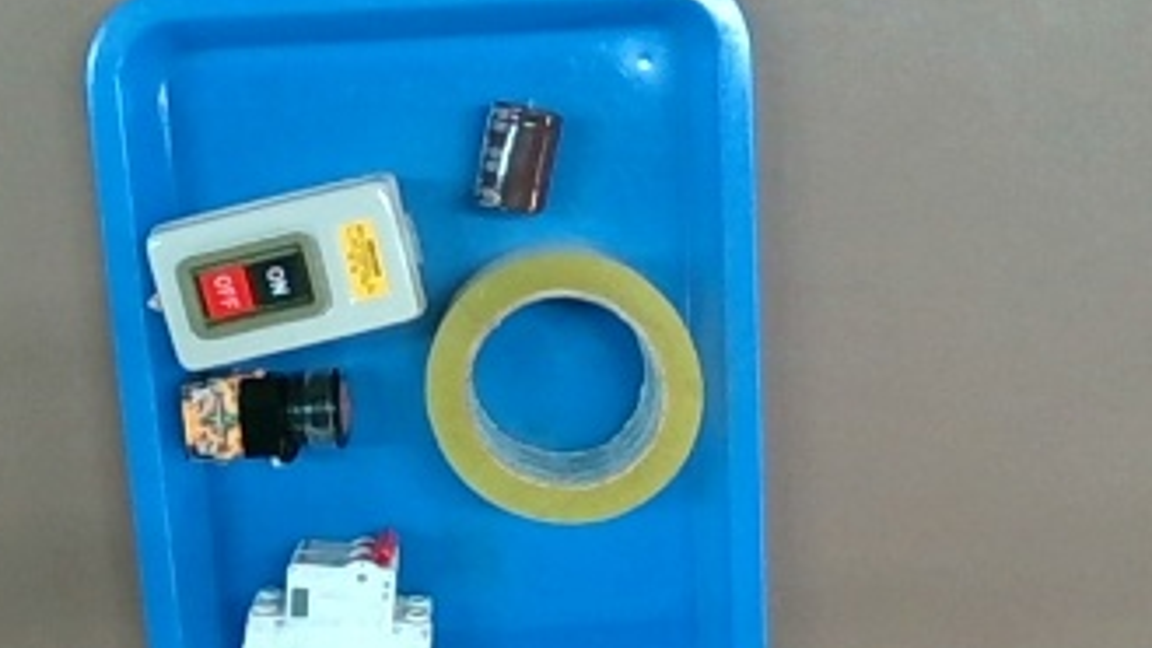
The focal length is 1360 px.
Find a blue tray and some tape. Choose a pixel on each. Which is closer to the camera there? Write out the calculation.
Blue tray: pixel (604, 635), depth ~ 61.7 cm
Tape: pixel (614, 478), depth ~ 55.0 cm
Depths: 55.0 < 61.7
Closer: tape
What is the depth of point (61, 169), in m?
0.564
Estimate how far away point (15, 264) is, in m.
0.570
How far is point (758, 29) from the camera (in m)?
0.565
